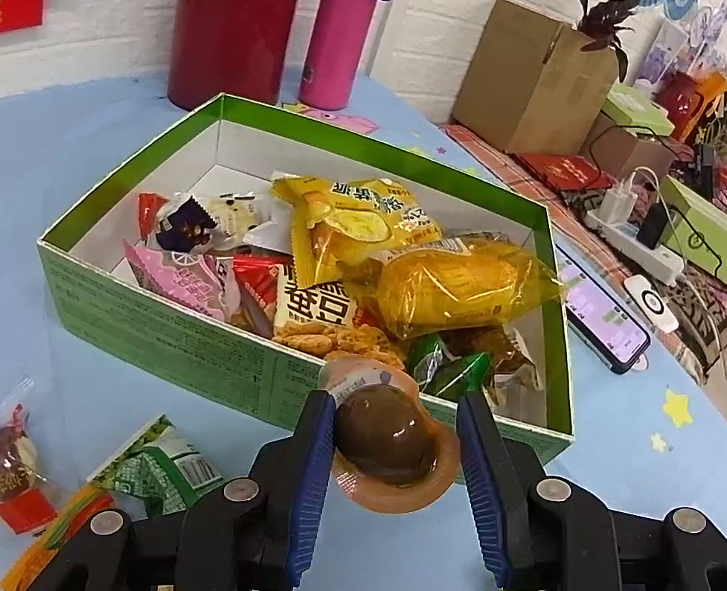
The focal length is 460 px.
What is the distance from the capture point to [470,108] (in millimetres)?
769

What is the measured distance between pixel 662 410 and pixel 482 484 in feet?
1.039

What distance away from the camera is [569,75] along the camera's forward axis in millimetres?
659

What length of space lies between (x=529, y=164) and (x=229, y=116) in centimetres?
55.2

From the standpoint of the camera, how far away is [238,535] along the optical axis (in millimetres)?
71

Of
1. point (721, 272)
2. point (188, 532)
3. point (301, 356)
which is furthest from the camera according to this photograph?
point (721, 272)

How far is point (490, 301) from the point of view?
0.224m

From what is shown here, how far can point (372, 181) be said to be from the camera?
294mm

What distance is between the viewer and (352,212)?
257 millimetres

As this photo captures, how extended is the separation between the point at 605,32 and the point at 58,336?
31.75 inches

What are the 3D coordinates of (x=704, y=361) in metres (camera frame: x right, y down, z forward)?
(0.469, 0.095, 0.502)

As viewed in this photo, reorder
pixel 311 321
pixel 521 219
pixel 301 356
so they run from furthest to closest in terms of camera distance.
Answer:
pixel 521 219, pixel 311 321, pixel 301 356

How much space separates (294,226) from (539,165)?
1.995 feet

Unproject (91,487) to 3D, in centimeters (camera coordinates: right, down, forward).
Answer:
(-12.0, 8.3, 16.1)

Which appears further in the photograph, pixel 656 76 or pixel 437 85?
pixel 656 76

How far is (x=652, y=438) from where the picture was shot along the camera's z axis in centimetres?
28.6

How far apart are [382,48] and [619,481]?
649 mm

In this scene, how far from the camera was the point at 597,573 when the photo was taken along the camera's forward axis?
54 millimetres

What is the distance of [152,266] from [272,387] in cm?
8.8

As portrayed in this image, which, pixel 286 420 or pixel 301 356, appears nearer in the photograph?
pixel 301 356

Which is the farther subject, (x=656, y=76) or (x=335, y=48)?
(x=656, y=76)

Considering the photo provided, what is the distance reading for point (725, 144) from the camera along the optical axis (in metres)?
1.092

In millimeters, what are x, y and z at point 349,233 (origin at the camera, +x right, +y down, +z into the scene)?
(-8, -34, 250)
